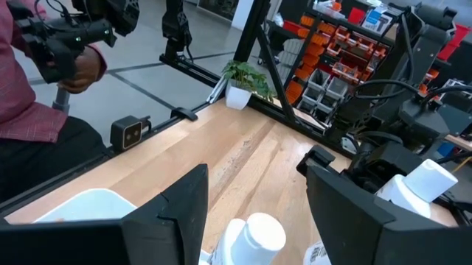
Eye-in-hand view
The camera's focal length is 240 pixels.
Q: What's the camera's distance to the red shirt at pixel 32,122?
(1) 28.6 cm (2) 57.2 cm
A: 2
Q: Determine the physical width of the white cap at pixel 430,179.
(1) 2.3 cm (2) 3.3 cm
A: 2
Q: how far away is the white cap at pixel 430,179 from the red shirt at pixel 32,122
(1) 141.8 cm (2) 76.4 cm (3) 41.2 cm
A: 2
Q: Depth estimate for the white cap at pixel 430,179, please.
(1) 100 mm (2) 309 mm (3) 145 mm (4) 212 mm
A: 4
